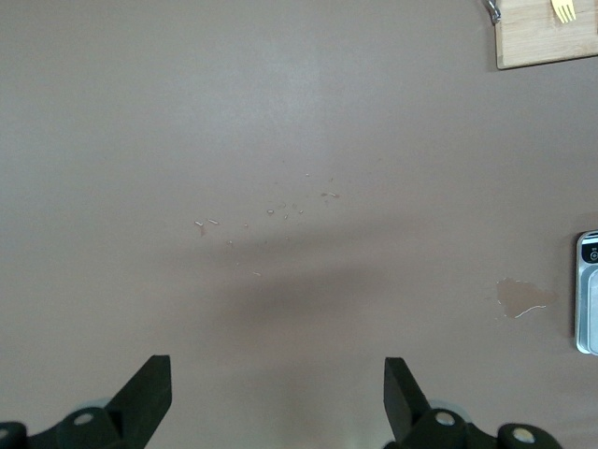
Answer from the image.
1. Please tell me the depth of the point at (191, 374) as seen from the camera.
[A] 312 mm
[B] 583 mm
[B]
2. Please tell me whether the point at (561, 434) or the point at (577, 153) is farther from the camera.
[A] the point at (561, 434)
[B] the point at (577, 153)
[A]
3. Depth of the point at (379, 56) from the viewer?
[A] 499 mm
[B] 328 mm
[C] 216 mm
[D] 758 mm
[A]
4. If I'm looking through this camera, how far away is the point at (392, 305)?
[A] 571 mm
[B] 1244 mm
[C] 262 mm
[A]
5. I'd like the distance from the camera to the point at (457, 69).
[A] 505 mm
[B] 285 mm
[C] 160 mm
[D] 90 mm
[A]
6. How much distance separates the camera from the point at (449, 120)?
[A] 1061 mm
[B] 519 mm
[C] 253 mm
[B]
